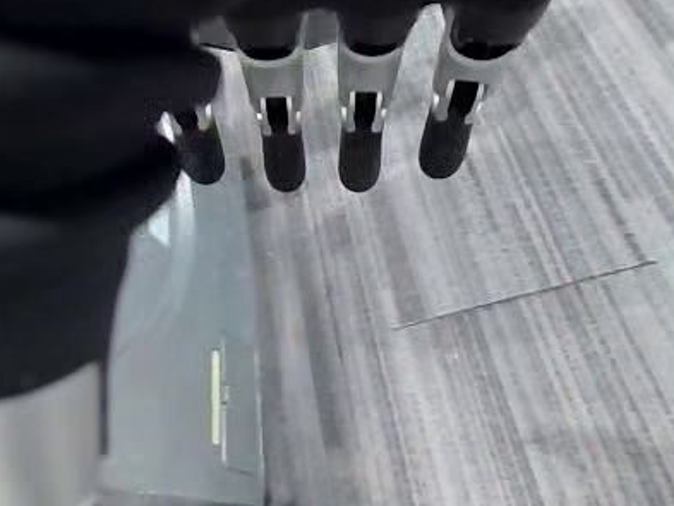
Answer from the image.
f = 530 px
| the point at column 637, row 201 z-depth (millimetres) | 647 |
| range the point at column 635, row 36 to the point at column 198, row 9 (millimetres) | 868 |
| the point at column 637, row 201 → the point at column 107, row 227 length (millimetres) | 696 |
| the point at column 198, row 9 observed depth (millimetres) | 65 |
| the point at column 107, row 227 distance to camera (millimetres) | 76 |
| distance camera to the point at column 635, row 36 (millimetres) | 766 |
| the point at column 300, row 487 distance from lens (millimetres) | 576 |
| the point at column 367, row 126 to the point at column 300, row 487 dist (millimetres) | 510 |
